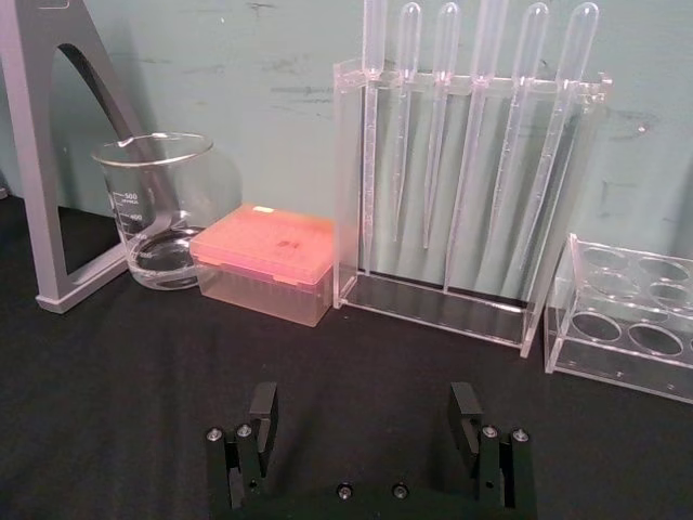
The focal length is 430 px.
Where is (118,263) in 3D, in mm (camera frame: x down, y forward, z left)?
(3, 392, 208)

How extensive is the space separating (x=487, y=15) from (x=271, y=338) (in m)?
0.266

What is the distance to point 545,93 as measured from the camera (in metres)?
0.255

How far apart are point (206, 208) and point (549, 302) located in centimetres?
29.8

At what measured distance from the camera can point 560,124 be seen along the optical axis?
269 millimetres

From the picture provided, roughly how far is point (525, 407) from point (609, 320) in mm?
95

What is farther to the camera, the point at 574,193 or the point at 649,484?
the point at 574,193

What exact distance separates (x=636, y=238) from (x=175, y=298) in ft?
1.196

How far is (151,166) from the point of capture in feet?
1.022

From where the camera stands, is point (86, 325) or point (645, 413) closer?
point (645, 413)

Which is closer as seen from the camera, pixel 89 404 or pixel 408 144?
pixel 89 404

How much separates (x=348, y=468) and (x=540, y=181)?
0.227 metres

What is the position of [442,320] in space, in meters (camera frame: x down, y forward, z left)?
(0.048, 0.340, -0.078)

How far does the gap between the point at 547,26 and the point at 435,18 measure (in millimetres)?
71

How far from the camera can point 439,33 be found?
11.26 inches

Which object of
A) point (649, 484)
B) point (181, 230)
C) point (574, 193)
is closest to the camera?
point (649, 484)

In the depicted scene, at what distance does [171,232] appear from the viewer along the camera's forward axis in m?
0.350

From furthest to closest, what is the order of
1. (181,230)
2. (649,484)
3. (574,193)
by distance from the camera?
(181,230) > (574,193) > (649,484)

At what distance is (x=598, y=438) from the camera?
0.810ft

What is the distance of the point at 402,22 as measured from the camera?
28.9 cm

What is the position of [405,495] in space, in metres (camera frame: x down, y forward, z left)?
(0.058, 0.105, -0.015)

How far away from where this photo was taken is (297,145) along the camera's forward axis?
1.226ft

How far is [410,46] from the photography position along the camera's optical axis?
293mm
